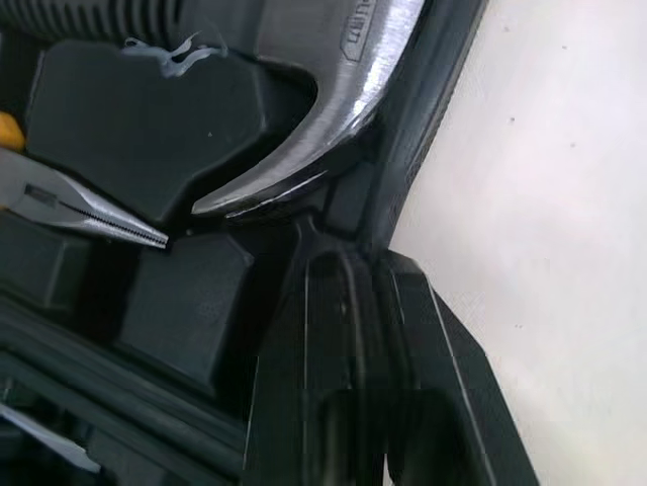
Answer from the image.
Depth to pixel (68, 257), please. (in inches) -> The depth is 4.4 in.
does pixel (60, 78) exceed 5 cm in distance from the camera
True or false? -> true
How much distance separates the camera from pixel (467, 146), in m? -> The depth is 0.103 m.
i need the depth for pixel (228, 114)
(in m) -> Depth: 0.093 m.
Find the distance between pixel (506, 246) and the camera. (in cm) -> 9.9 cm, roughly.
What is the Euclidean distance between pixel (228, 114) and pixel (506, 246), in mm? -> ~75 mm
